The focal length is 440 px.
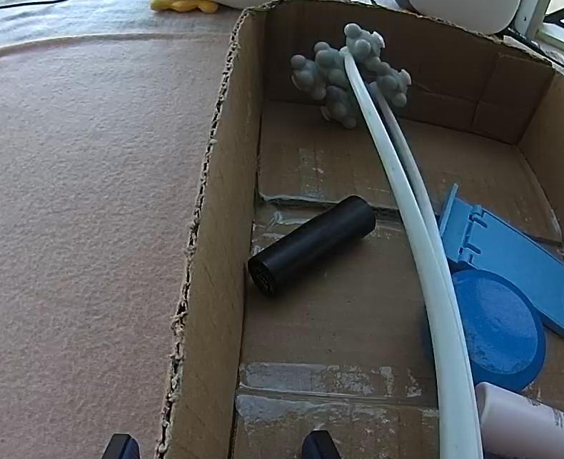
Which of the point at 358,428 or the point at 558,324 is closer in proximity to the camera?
the point at 358,428

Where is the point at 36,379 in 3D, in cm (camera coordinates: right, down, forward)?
(-8.3, 4.8, 12.7)

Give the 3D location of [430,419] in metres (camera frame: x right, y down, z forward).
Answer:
(0.051, 0.059, 0.130)

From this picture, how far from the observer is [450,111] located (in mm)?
232

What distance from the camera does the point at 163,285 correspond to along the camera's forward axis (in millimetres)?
157

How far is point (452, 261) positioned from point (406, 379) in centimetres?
5.4

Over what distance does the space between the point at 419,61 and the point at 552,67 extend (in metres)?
0.076

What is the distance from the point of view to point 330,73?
190 millimetres

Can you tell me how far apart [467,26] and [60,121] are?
1.125 feet

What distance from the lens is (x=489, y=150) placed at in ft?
0.757

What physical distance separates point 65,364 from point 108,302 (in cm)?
2.8

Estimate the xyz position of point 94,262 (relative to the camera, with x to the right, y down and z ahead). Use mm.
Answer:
(-72, 11, 160)

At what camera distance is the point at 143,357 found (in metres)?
0.138

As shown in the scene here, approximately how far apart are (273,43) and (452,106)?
101mm

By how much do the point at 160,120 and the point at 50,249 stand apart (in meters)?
0.092

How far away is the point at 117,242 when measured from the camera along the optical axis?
0.168 meters

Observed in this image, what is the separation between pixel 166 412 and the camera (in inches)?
2.74

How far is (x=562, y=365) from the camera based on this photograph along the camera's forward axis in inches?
5.91

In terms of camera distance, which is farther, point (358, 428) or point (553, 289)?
point (553, 289)

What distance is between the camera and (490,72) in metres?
0.210

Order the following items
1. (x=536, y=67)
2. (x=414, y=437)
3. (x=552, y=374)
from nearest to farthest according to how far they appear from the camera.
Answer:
(x=414, y=437), (x=552, y=374), (x=536, y=67)

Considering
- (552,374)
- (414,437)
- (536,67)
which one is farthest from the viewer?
(536,67)

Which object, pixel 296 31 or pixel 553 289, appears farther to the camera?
pixel 296 31
